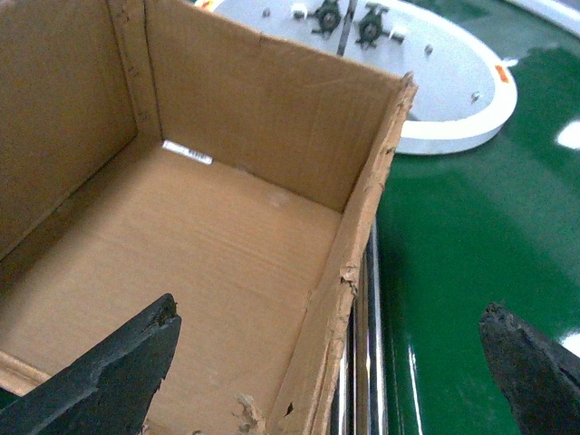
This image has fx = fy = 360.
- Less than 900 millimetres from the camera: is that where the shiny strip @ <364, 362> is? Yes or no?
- yes
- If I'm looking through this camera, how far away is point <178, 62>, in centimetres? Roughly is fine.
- 39 centimetres
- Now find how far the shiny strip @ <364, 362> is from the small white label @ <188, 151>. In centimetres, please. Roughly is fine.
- 34 centimetres
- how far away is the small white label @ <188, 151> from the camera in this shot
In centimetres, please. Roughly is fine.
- 48 centimetres
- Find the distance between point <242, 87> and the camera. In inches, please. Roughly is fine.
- 15 inches
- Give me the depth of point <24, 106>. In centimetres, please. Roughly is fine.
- 32 centimetres
